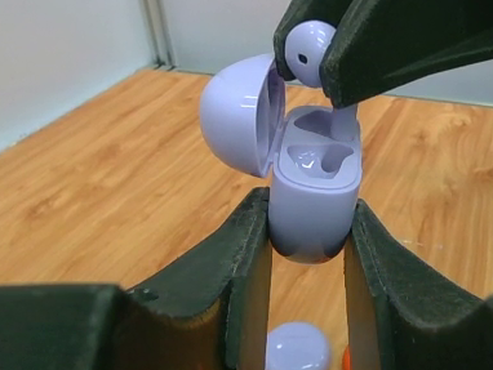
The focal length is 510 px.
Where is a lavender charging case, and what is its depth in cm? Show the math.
Location: (247, 130)
Opposite edges: (239, 62), (348, 231)
Size in pixels = √((348 − 239)² + (231 − 62)²) = 201 px
Actual size ≈ 4.6 cm
Depth = focal length × actual size / size in pixels = 510 × 4.6 / 201 = 11.7 cm
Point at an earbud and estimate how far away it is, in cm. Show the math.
Location: (307, 40)
Opposite edges: (299, 78), (314, 21)
Size in pixels = √((314 − 299)² + (78 − 21)²) = 59 px
Actual size ≈ 1.4 cm
Depth = focal length × actual size / size in pixels = 510 × 1.4 / 59 = 12.1 cm
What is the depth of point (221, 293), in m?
0.075
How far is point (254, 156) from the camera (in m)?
0.110
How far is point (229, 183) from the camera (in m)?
0.555
